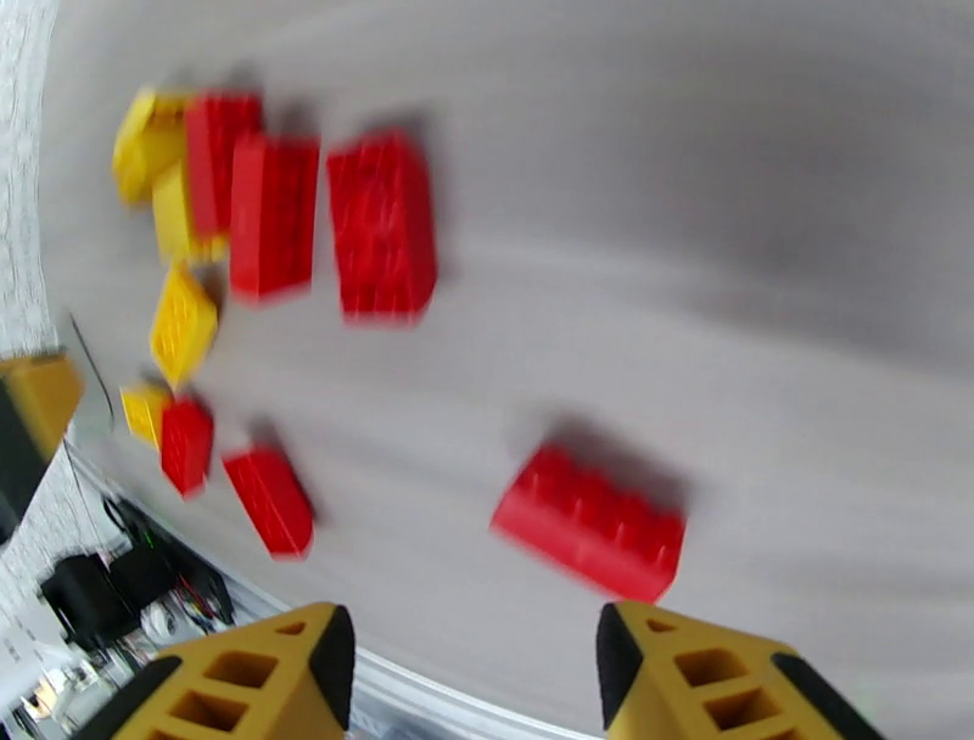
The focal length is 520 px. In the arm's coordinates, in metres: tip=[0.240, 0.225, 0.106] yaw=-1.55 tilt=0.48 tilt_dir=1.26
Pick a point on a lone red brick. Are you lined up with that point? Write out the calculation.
Lone red brick: at (591, 525)
Going straight down, the gripper lands at: (614, 436)
Gap right in the image ≈ 0.001 m
Gap up in the image ≈ -0.019 m
Image right, in the arm's axes = (cos(yaw), sin(yaw)) = (cos(-1.55), sin(-1.55)) = (0.021, -1.000)
Image up, in the arm's axes = (-sin(yaw), cos(yaw)) = (1.000, 0.021)
Move = gap right * image right + gap up * image up = 0.001 * (0.021, -1.000) + (-0.019) * (1.000, 0.021) = (-0.019, -0.001) m
Goal = tip + move = (0.240, 0.225) + (-0.019, -0.001) = (0.221, 0.224) m
Distance to move = sqrt((-0.019)^2 + (-0.001)^2) = 0.019 m
Lined up (within 0.02 m)? 0.019 < 0.02, so yes
